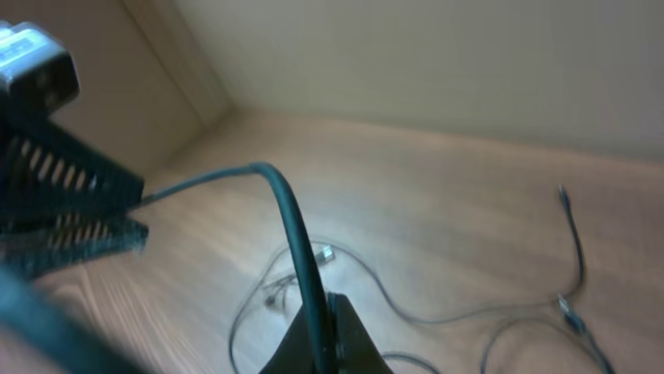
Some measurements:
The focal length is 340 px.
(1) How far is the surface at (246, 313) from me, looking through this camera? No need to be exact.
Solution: Approx. 47 cm.
